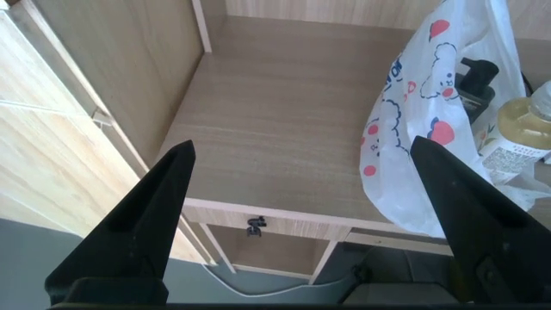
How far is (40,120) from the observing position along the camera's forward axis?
386 mm

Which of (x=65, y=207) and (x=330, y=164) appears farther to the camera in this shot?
(x=65, y=207)

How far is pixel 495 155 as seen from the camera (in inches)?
13.54

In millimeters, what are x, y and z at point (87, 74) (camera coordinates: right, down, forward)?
(-212, -102, 327)

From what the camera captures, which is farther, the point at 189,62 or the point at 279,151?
the point at 189,62

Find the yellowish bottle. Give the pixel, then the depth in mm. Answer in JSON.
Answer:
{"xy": [521, 129], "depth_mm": 314}

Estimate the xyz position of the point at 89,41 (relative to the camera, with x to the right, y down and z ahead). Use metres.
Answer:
(-0.206, -0.137, 0.322)

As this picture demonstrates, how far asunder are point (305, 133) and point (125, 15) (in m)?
0.304

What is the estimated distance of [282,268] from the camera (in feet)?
3.121

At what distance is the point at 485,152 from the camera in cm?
35.3

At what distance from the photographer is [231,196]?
417mm

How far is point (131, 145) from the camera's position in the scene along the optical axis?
0.432 meters

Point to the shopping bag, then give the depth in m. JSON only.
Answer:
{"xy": [393, 165], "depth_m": 0.369}

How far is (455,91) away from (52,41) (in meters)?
0.415

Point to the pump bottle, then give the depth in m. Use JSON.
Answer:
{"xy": [478, 82], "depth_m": 0.386}

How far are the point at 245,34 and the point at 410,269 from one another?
967 mm

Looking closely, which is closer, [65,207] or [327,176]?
[327,176]

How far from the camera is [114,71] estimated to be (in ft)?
1.214

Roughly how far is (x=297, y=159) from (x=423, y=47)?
225mm

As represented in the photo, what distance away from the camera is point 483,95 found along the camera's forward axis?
0.396 meters
